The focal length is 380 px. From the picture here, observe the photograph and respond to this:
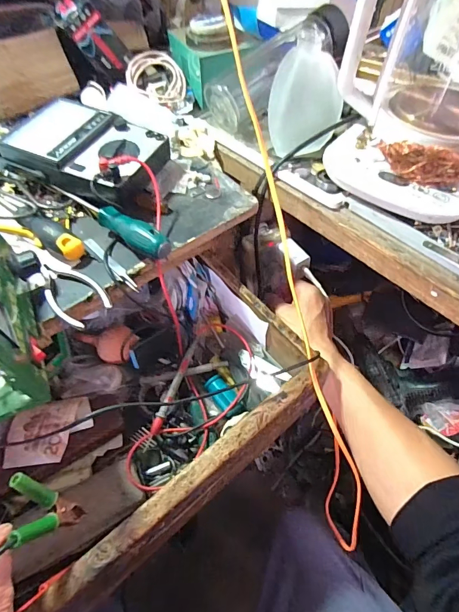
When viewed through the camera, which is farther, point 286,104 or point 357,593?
point 357,593

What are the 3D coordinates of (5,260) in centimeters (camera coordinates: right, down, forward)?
(-20.0, -4.1, 34.4)

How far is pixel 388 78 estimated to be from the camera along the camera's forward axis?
15.50 inches

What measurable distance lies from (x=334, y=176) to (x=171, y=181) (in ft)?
0.642

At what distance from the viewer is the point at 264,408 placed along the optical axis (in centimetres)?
38.8

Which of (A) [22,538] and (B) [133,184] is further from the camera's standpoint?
(B) [133,184]

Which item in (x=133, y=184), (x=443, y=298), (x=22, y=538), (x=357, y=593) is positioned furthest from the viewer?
(x=357, y=593)

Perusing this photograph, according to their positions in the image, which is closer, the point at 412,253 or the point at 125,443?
the point at 412,253

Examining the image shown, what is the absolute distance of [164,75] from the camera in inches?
22.23

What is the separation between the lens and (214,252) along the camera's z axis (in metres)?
0.494

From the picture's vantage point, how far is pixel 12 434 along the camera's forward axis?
0.428 m

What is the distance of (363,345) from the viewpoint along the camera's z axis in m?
0.709

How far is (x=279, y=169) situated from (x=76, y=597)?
0.460m

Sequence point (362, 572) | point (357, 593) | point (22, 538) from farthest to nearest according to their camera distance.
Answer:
1. point (362, 572)
2. point (357, 593)
3. point (22, 538)

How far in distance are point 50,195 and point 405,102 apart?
1.389 feet

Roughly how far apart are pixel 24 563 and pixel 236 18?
75.0cm

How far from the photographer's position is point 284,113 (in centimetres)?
42.7

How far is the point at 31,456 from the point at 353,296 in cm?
59.0

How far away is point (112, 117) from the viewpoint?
0.451 meters

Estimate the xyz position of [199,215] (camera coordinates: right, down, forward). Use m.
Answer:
(-0.035, -0.105, 0.436)

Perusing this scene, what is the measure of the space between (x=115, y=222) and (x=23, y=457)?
0.268 metres

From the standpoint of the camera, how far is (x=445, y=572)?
11.90 inches

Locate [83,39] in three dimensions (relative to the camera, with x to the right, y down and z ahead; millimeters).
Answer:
(-193, -354, 492)
